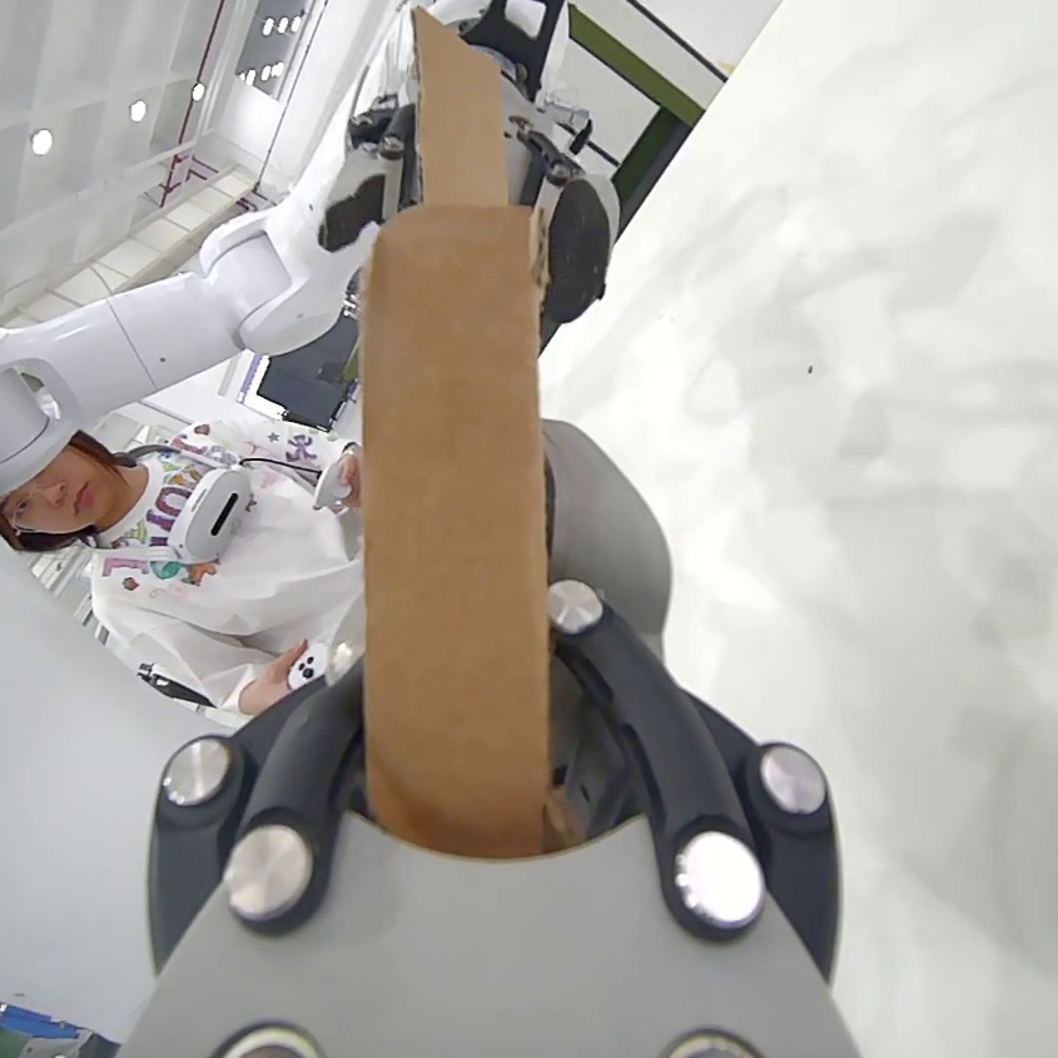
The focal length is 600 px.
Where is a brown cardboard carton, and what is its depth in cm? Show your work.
Pixel: (456, 562)
Endpoints: (364, 435), (540, 432)
Apparent span = sqrt((540 - 364)^2 + (435 - 432)^2) = 176 px
Physical span: about 2.2 cm
Distance = focal length * physical span / apparent span = 600 * 2.2 / 176 = 7.5 cm
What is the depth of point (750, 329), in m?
0.394
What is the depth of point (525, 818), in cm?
7.5
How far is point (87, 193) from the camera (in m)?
5.182
